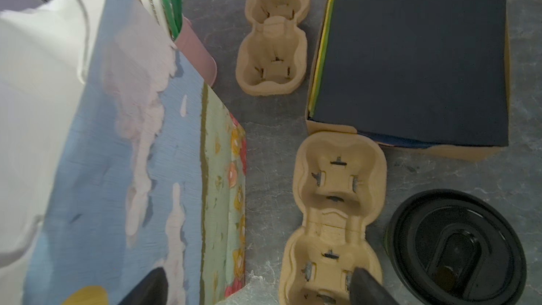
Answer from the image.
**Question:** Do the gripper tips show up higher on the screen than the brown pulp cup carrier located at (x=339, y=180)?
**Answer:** no

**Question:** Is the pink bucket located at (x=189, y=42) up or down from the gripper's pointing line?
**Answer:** up

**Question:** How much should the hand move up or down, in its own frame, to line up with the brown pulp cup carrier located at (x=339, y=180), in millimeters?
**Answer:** down by 105 millimeters

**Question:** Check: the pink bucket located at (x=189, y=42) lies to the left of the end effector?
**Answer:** yes

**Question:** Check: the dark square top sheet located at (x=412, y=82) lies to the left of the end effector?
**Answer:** no

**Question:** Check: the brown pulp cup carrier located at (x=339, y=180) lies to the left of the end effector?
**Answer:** no

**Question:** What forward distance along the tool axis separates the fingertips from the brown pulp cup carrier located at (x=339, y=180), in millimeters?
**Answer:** 214 millimeters

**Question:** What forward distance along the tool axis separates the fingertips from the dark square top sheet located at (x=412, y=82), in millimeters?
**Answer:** 234 millimeters

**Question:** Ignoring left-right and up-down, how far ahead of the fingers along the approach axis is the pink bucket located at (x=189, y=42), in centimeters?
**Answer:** 32.5 centimeters

